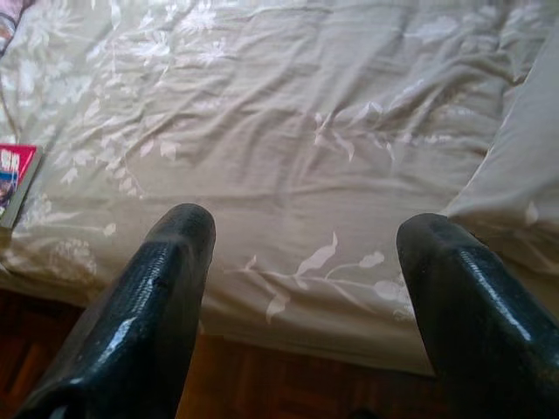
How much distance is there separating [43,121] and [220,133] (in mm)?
355

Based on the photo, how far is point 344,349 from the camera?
0.450m

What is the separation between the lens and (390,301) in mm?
411

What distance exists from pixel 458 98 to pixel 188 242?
1.739 feet

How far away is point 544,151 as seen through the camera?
0.328 metres

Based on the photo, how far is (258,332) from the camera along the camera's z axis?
492 millimetres

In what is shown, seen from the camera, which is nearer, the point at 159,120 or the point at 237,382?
the point at 159,120

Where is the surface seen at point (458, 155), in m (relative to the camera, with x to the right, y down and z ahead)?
(0.236, -0.071, 0.466)

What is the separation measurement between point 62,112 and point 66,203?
200mm

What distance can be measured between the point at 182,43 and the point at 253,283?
484 mm

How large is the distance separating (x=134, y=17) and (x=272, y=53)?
33.6cm

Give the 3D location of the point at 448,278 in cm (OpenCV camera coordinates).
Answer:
(3.5, 1.5, 7.3)

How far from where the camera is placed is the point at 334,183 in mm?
484

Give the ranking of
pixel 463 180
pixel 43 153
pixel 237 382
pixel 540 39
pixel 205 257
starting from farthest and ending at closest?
1. pixel 237 382
2. pixel 43 153
3. pixel 540 39
4. pixel 463 180
5. pixel 205 257

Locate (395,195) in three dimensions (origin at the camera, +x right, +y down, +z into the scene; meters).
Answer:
(0.149, -0.018, 0.461)

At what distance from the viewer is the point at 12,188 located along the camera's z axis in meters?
0.573

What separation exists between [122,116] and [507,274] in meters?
0.657

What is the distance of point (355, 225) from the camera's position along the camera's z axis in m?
0.454

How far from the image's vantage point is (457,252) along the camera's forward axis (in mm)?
72

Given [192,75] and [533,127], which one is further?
[192,75]

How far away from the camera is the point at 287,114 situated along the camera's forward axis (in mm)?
543

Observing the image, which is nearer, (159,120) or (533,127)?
(533,127)

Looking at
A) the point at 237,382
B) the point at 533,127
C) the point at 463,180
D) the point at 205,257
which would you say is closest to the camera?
the point at 205,257
